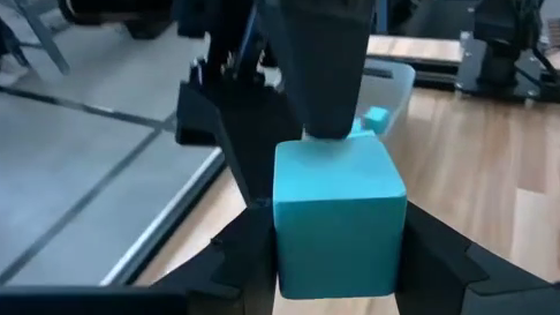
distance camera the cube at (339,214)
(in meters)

Maybe 0.082m.

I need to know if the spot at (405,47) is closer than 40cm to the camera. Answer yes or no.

no

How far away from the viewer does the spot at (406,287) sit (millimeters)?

Close to 85mm.

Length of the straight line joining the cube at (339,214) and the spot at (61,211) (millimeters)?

Around 2180mm.

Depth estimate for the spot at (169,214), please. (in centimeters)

Looks like 54.1cm.

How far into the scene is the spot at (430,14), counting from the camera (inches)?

92.5in from the camera.

